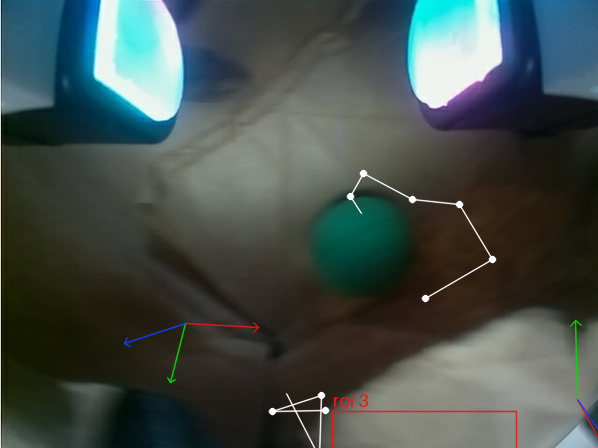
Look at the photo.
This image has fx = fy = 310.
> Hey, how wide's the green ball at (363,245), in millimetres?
45 millimetres.
